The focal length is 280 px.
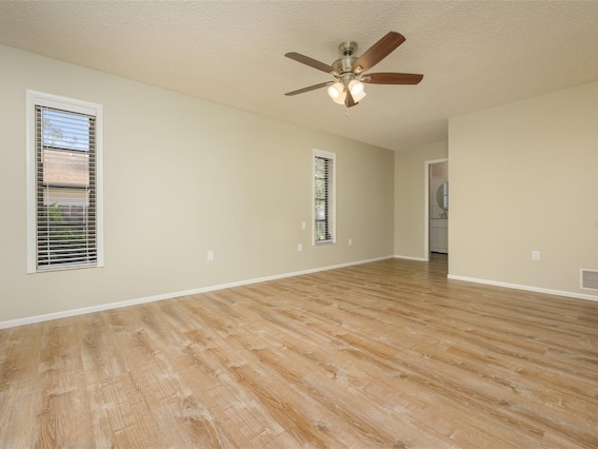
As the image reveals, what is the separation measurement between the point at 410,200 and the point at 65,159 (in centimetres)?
662

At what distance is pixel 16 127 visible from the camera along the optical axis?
2.77 metres

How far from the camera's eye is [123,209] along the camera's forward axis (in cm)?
336

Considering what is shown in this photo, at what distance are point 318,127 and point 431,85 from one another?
7.14 ft

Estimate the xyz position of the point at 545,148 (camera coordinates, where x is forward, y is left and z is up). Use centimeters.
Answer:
(396, -341, 105)

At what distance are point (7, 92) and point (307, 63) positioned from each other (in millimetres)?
2933

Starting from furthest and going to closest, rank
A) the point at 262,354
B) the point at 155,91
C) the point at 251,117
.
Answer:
1. the point at 251,117
2. the point at 155,91
3. the point at 262,354

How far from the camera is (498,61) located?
3.03 metres

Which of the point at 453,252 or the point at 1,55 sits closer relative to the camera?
the point at 1,55

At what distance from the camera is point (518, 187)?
13.8 feet

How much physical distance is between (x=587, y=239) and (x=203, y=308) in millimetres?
4897

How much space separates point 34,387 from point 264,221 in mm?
3334

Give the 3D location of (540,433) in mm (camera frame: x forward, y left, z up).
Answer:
(1392, -1174, -1016)

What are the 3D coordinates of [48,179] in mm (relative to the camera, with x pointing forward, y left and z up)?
(2945, 2629, 470)

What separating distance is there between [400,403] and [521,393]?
2.51 ft

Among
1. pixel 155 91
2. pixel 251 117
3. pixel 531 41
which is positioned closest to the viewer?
pixel 531 41

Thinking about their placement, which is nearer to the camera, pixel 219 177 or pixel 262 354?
pixel 262 354

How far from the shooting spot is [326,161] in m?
5.82

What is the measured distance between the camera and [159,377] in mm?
1872

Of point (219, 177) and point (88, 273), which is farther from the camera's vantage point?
point (219, 177)

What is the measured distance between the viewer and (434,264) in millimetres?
6373

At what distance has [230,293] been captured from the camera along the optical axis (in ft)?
13.0

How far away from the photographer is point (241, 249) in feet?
14.5
